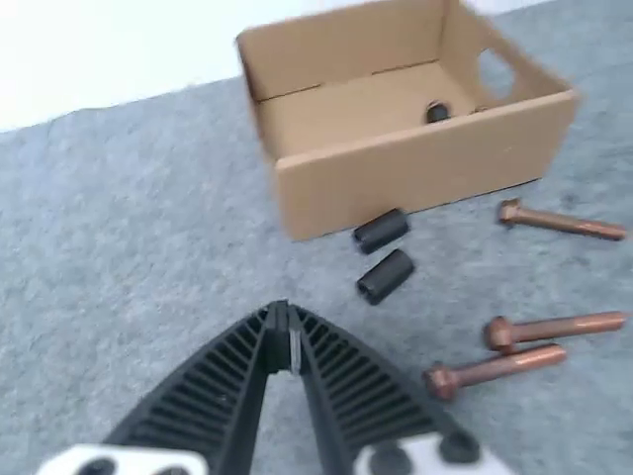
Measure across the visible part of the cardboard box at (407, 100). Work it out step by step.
True size ≈ 21.6 cm
Edges: (260, 138), (540, 67)
Apparent size = √((540 - 260)² + (138 - 67)²) = 289 px
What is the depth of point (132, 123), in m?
0.418
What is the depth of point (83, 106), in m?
0.442
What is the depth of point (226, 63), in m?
0.454
